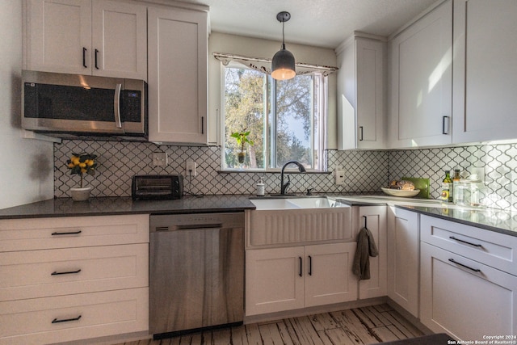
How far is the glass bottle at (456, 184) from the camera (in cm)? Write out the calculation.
Edges: (457, 169), (453, 202)
Real span ≈ 27.7 cm
Span in pixels = √((457 − 453)² + (202 − 169)²) = 33 px
Focal length ≈ 240 px
Depth = focal length × real span ÷ span in pixels = 240 × 27.7 ÷ 33 = 201.5 cm
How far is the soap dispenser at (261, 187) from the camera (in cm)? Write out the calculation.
Edges: (260, 177), (260, 196)
Real span ≈ 18.0 cm
Span in pixels = 196 − 177 = 19 px
Depth = focal length × real span ÷ span in pixels = 240 × 18.0 ÷ 19 = 227.4 cm
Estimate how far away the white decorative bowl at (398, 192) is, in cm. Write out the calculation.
Edges: (382, 190), (419, 192)
Real span ≈ 36.1 cm
Span in pixels = √((419 − 382)² + (192 − 190)²) = 37 px
Depth = focal length × real span ÷ span in pixels = 240 × 36.1 ÷ 37 = 234.2 cm
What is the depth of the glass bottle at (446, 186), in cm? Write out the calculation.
Edges: (447, 170), (447, 201)
Real span ≈ 27.0 cm
Span in pixels = 201 − 170 = 31 px
Depth = focal length × real span ÷ span in pixels = 240 × 27.0 ÷ 31 = 209.0 cm
